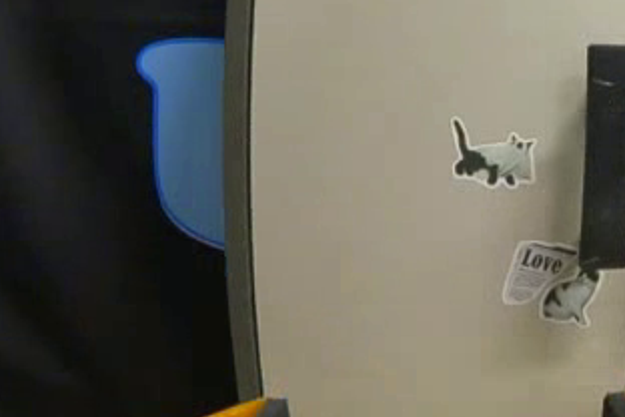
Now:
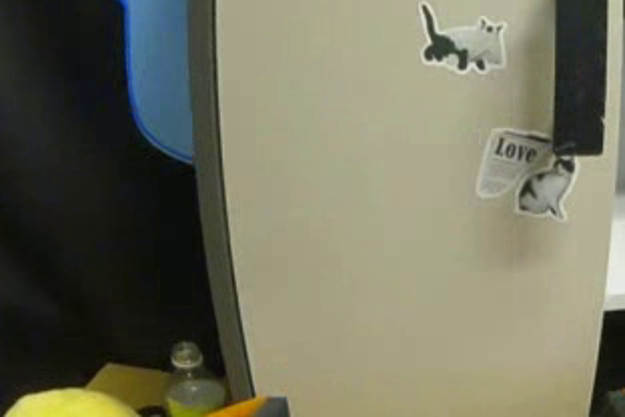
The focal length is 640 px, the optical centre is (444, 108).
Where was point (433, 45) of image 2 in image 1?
[464, 160]
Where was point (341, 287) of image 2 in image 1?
[365, 386]
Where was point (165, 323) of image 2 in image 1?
[183, 400]
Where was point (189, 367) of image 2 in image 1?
out of view
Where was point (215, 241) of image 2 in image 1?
[242, 337]
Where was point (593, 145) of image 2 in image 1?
[618, 259]
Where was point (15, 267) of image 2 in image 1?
[32, 332]
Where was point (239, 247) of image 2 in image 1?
[266, 344]
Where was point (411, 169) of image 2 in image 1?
[439, 276]
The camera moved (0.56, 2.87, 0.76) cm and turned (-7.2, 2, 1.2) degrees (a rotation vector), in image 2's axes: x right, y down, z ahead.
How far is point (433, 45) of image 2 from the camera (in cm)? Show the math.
Match in image 1: (464, 160)
Lens distortion: too large to triangulate
Depth by eye ≈ 39.6 cm
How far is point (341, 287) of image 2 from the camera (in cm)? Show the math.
Match in image 1: (365, 386)
Lens distortion: too large to triangulate
Depth by eye ≈ 42.8 cm
